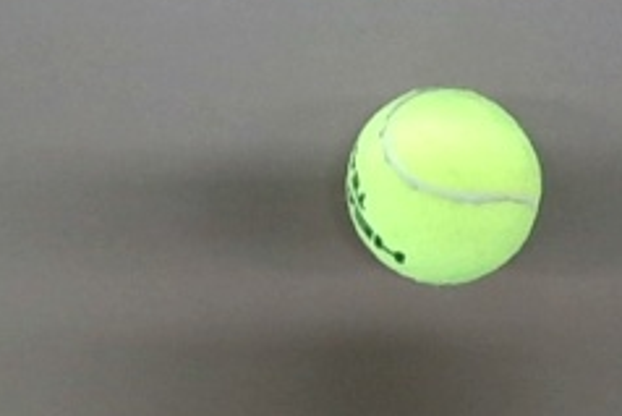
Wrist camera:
**The tennis ball near x=445, y=171: how wide?
1. 6.3 centimetres
2. 2.0 centimetres
3. 3.5 centimetres**
1

